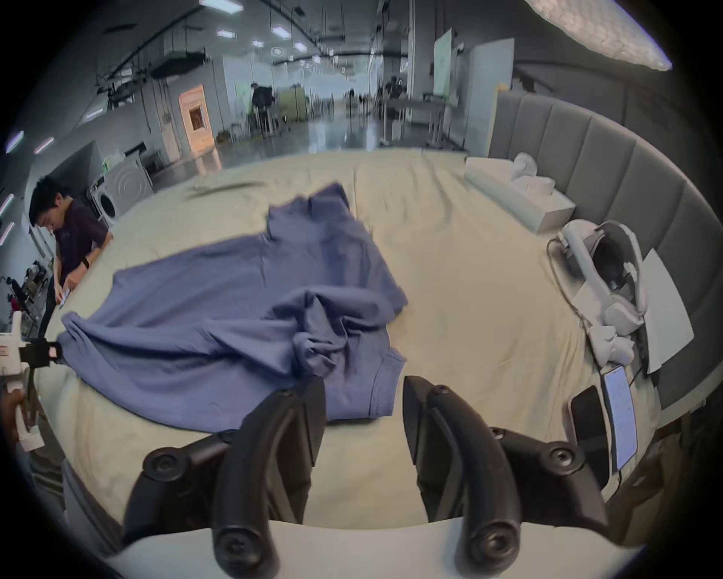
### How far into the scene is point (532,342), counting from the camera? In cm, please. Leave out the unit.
21.0

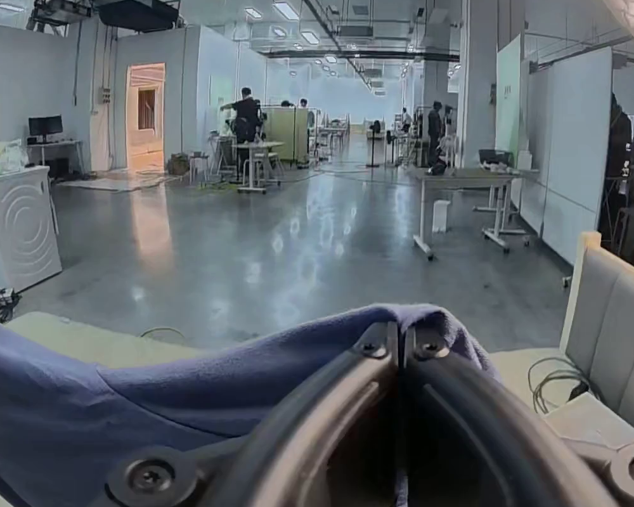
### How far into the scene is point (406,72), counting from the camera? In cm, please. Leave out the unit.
606.4

